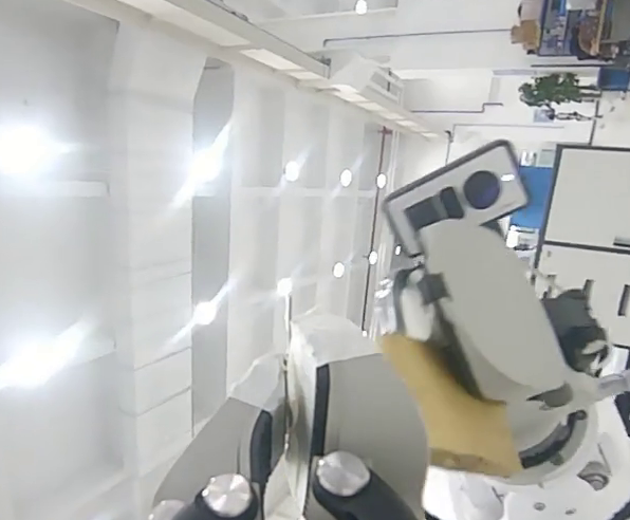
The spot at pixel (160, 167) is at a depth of 4.3 metres.
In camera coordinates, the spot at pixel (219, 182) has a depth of 5.0 metres.
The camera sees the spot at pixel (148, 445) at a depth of 4.2 metres.
